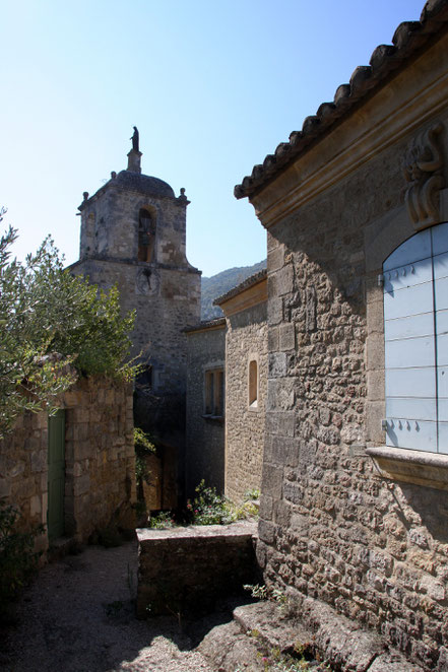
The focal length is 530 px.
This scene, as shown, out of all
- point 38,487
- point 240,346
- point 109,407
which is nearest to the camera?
point 38,487

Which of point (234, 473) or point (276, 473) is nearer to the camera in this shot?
point (276, 473)

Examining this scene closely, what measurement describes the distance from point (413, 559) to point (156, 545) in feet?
8.00

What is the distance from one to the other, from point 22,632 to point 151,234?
1709 cm

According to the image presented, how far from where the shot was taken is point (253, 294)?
9859mm

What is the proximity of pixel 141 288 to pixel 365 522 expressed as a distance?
16.8 meters

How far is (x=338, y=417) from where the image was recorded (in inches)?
155

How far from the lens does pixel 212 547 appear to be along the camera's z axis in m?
4.90

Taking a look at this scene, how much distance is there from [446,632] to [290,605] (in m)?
1.68

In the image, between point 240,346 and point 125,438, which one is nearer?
point 125,438

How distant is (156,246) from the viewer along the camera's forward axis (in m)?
20.1

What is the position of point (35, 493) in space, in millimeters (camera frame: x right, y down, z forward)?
(-2086, 1744, 5840)

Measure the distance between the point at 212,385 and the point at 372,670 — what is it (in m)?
12.2

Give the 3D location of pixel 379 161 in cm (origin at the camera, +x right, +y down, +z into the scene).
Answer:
(107, -120, 365)

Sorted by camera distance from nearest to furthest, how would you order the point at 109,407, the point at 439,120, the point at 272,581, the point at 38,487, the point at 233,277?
the point at 439,120, the point at 272,581, the point at 38,487, the point at 109,407, the point at 233,277

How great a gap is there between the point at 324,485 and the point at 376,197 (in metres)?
2.18

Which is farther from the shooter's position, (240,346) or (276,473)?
(240,346)

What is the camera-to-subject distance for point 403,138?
3391 millimetres

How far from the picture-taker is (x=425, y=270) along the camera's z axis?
3168 mm

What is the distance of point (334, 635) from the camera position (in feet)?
11.6

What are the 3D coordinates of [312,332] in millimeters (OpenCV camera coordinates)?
(725, -29, 4340)

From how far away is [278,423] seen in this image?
15.7 feet

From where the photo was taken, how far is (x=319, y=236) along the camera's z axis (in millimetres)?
4355
